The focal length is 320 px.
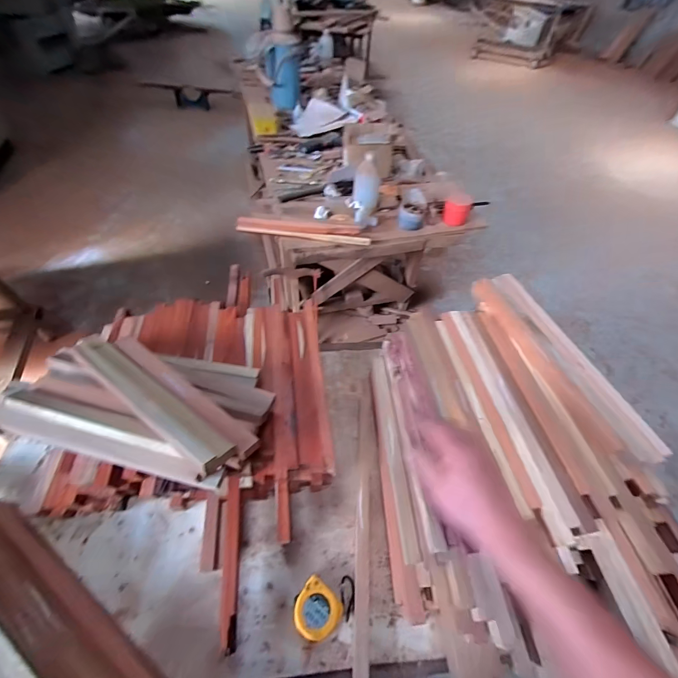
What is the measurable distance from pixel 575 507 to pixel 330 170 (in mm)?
1435

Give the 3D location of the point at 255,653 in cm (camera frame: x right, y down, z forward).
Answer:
(-12.1, 45.7, 45.8)

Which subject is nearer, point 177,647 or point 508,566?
point 508,566

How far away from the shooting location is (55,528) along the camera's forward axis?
0.541 m

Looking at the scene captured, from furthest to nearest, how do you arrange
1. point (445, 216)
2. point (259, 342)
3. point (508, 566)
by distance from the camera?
point (445, 216) > point (259, 342) > point (508, 566)

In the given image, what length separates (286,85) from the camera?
1725mm

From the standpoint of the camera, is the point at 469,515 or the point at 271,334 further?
the point at 271,334

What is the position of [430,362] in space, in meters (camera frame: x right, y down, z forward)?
(0.167, 0.045, 0.587)

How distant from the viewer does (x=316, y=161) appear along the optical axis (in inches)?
58.73

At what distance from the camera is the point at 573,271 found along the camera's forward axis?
2300 millimetres

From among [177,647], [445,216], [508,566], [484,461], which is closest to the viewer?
[508,566]

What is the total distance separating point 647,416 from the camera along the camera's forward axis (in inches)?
59.69

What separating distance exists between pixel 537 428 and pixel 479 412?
0.093 metres

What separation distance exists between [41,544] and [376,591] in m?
0.525

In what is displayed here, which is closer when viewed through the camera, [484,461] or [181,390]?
[484,461]

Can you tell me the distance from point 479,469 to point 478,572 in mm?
215

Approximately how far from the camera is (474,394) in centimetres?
55.3

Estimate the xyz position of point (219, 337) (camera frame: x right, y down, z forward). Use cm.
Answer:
(-26.0, -0.2, 71.6)

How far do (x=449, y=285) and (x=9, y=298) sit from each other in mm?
2404

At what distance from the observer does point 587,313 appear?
6.630 feet

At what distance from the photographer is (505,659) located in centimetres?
43.0

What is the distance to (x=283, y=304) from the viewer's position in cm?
151.6

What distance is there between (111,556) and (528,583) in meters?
0.611
